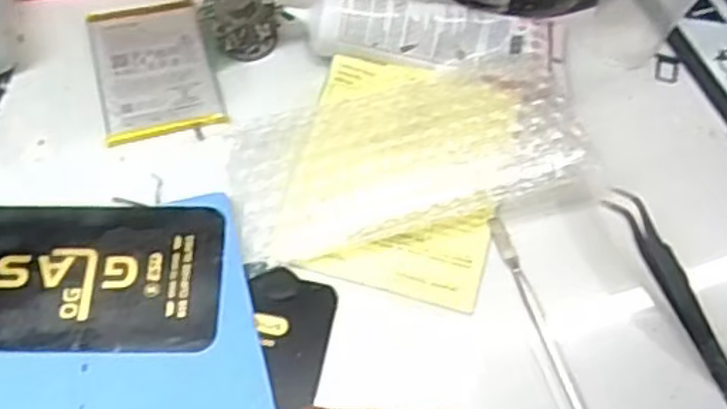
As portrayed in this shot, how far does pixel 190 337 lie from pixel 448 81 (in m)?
0.189

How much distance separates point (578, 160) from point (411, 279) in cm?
10.0

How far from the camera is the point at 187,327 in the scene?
14.16 inches

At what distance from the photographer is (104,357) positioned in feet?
1.149

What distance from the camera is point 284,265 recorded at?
0.384 meters

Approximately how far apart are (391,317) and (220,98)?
0.155 m

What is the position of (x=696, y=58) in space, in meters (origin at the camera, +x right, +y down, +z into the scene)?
(0.194, -0.085, 0.467)

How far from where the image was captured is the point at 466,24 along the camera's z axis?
0.444 meters

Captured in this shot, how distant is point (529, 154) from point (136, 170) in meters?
0.200

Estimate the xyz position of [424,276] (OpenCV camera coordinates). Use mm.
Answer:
(30, 35, 389)

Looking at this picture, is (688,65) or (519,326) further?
(688,65)

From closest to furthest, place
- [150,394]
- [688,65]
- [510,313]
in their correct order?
[150,394], [510,313], [688,65]

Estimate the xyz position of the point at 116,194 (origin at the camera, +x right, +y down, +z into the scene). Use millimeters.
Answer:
(-124, -5, 402)

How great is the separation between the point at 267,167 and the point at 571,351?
0.171 meters

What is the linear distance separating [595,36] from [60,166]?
0.310 meters

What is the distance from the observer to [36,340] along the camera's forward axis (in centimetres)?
35.2

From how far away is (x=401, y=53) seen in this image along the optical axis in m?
0.436

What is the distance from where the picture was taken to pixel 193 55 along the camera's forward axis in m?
0.449

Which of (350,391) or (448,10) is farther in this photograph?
(448,10)

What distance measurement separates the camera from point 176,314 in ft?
1.190

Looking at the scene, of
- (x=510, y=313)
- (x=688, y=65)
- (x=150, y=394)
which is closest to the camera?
(x=150, y=394)

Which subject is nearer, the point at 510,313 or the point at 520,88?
the point at 510,313

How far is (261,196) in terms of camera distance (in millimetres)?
395
